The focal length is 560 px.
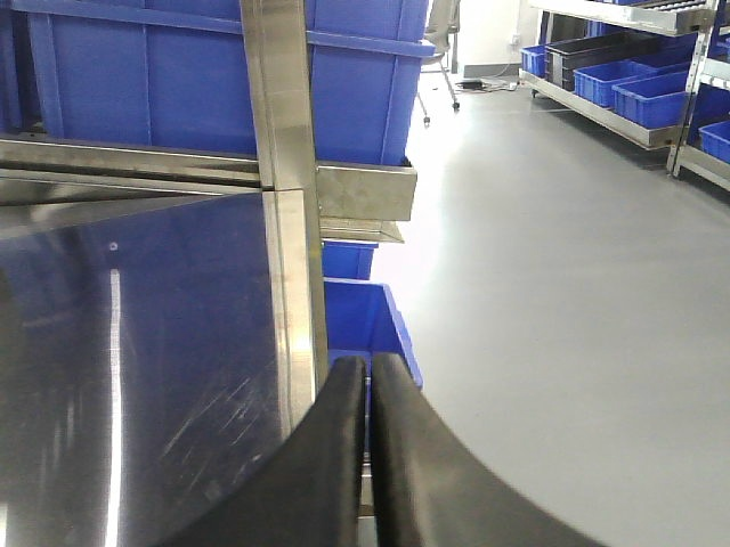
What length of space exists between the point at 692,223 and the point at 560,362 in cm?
120.8

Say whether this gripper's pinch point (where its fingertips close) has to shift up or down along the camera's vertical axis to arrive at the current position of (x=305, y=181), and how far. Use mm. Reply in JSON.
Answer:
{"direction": "up", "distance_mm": 115}

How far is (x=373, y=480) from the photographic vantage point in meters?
0.108

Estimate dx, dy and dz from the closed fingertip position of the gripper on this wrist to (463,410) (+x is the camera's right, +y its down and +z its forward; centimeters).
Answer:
(23.9, 35.2, 128.0)

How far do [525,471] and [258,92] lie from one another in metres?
1.007

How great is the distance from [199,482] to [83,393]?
0.108m

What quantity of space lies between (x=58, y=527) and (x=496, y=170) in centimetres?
291.7

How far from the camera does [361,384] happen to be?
3.99 inches

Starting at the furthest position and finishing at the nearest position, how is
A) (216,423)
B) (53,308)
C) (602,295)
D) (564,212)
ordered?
1. (564,212)
2. (602,295)
3. (53,308)
4. (216,423)

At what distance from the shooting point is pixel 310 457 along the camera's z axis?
7.9 centimetres

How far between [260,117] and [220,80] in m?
0.105

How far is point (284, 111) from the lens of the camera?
609mm

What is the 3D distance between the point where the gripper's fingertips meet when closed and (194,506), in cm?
19.4

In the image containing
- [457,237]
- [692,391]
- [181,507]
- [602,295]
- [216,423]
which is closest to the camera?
[181,507]

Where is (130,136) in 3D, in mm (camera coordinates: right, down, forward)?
(-289, -147, 697)

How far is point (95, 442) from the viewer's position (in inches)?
12.07

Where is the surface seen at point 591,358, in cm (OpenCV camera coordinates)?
(62.0, 28.3, 157.5)

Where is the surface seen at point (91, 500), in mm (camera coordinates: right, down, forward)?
(-132, 118, 274)

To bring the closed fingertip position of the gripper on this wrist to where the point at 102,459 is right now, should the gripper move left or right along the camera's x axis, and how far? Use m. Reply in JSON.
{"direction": "left", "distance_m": 0.137}

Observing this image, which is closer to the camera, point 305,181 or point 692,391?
point 305,181

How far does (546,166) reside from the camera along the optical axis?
9.897 ft

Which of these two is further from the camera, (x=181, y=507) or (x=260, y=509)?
(x=181, y=507)

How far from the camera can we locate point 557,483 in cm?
119.8

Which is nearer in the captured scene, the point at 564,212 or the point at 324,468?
the point at 324,468

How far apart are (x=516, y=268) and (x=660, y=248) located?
58.7 cm

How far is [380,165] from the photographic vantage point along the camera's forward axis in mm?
724

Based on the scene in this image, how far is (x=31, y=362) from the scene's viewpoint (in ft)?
1.210
